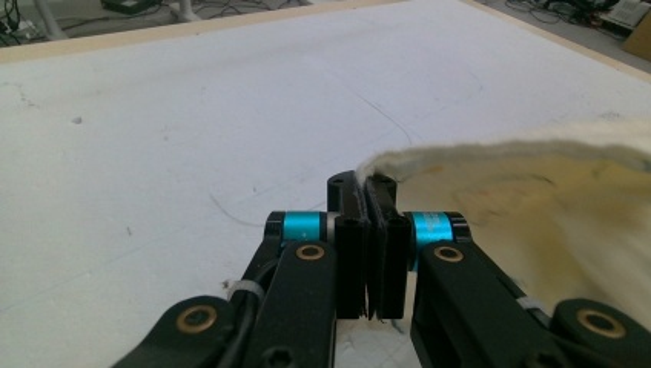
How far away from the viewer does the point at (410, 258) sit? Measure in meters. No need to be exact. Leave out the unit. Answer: 0.08
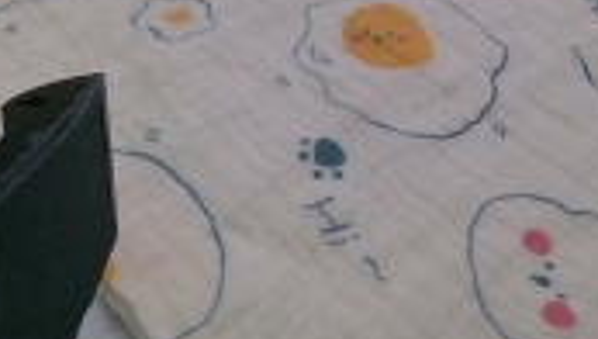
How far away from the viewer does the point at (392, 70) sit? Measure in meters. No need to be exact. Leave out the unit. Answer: 0.25
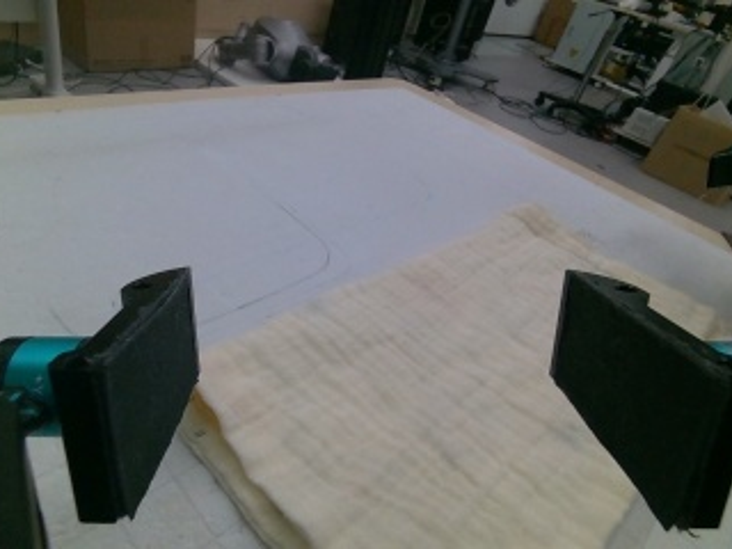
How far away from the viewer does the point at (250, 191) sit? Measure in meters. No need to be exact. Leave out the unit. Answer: 0.32
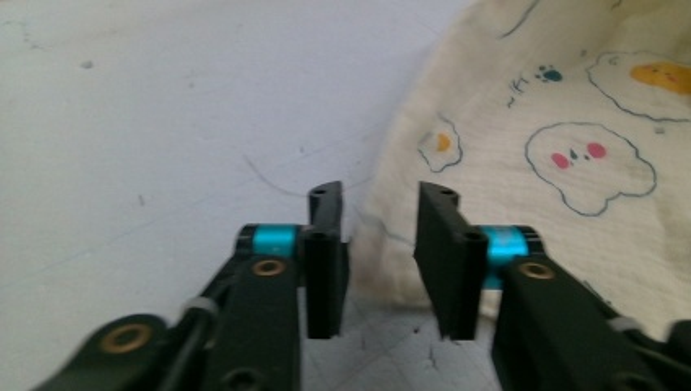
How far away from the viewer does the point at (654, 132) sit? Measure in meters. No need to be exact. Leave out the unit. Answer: 0.17
